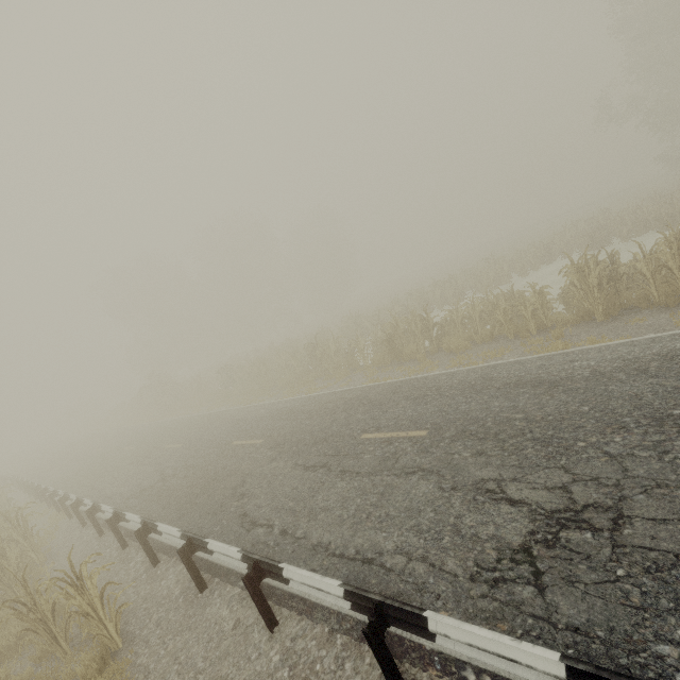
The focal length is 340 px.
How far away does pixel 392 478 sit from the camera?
20.2 ft

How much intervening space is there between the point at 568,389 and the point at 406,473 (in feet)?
11.6

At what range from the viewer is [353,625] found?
4016 mm

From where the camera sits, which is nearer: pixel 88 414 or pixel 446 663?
pixel 446 663

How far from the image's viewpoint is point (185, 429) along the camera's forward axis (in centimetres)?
1744

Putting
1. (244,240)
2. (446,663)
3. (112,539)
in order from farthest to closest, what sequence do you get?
(244,240)
(112,539)
(446,663)

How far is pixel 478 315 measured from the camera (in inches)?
520

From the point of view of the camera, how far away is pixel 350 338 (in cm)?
2373

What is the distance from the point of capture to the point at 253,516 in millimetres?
6980

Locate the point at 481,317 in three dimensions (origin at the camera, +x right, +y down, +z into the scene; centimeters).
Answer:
(602, -97, 1444)

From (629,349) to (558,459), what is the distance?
13.1 ft

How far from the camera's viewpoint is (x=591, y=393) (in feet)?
20.0

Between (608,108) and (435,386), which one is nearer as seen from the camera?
(435,386)

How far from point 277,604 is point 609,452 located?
16.7 feet

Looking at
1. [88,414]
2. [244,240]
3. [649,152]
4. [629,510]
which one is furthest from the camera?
[649,152]

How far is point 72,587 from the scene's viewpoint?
516cm

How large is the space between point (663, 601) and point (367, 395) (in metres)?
8.37

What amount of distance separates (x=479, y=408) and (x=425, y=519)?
3070 millimetres

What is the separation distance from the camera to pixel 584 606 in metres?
3.17

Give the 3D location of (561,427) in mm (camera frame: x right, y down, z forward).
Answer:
(3609, 1428, 5539)
